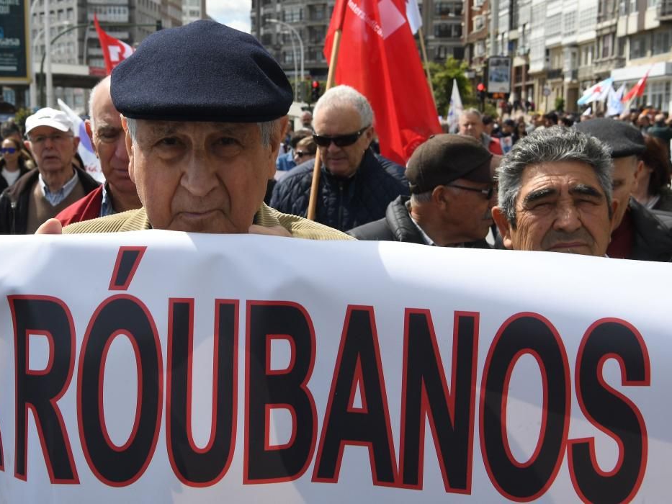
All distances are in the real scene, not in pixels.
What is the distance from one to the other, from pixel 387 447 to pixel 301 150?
714 centimetres

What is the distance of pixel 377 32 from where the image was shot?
6.73m

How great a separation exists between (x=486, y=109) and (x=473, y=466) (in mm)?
48190

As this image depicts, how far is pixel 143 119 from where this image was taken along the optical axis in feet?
6.12

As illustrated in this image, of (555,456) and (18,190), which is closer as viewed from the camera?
(555,456)

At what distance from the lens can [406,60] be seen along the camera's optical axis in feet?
22.4

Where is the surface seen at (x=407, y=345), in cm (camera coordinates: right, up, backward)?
(14, -18, -178)

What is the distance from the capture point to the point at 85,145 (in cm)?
1000

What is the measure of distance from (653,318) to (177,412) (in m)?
0.93

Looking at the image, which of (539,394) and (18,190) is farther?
(18,190)

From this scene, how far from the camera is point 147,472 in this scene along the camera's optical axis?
1752mm

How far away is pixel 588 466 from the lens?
1.71 meters

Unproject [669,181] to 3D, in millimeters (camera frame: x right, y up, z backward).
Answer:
(1887, 401, -5203)

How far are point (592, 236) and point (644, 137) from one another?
287 centimetres

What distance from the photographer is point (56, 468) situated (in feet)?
5.81

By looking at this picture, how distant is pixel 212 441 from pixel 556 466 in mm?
653

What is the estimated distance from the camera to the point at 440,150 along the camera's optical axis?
4.15 metres

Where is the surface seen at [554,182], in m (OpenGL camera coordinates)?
(0.62, 0.20, -2.60)

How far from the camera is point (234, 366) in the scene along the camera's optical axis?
5.86 ft

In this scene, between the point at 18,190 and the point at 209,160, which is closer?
the point at 209,160

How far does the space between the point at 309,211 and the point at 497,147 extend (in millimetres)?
6524
